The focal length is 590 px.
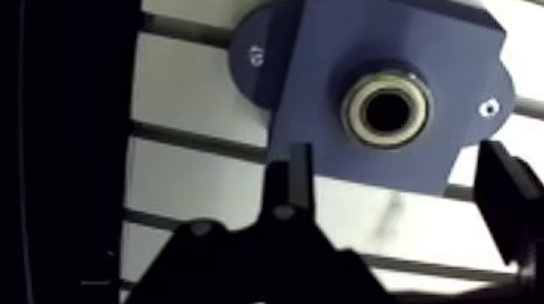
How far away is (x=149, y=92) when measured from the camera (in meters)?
0.246

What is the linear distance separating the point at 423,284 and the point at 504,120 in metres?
0.109

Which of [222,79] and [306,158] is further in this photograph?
[222,79]

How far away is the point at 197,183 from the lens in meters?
0.270

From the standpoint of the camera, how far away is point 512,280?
300 mm

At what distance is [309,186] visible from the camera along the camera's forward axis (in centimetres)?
14.9

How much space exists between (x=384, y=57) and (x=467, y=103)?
3.8 centimetres

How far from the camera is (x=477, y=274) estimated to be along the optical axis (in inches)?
11.79

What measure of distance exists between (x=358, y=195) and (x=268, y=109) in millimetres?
66

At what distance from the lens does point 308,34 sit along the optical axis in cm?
20.3

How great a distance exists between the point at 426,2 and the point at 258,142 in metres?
0.095

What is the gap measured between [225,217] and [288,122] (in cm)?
7.7

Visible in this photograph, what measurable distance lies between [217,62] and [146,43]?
3.0cm

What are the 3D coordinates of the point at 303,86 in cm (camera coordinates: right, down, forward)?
(1.1, -2.4, 21.4)

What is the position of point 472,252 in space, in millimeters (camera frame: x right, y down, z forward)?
(102, 53, 288)

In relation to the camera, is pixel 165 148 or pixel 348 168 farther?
pixel 165 148

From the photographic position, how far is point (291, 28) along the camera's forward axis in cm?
21.5

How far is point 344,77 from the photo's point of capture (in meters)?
0.211

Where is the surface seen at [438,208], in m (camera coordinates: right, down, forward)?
(0.079, 0.027, 0.273)

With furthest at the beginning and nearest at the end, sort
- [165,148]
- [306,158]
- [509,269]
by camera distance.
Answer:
[509,269] → [165,148] → [306,158]

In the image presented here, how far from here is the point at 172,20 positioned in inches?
9.26

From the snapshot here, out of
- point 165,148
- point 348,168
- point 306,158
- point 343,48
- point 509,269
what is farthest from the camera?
point 509,269

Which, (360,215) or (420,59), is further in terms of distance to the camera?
(360,215)
